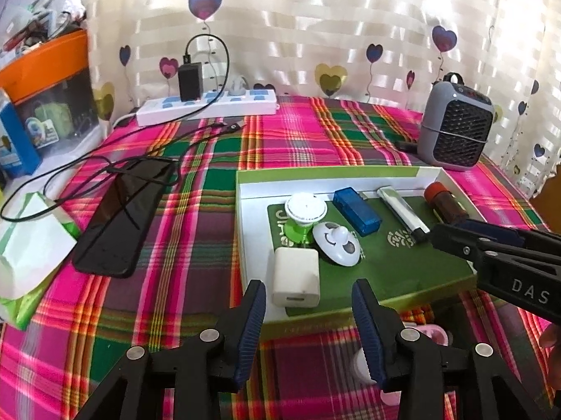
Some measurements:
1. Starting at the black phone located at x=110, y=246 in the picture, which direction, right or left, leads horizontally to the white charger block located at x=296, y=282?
right
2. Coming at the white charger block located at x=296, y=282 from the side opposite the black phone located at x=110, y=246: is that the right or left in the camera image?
right
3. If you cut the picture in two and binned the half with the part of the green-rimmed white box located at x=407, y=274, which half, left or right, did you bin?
right
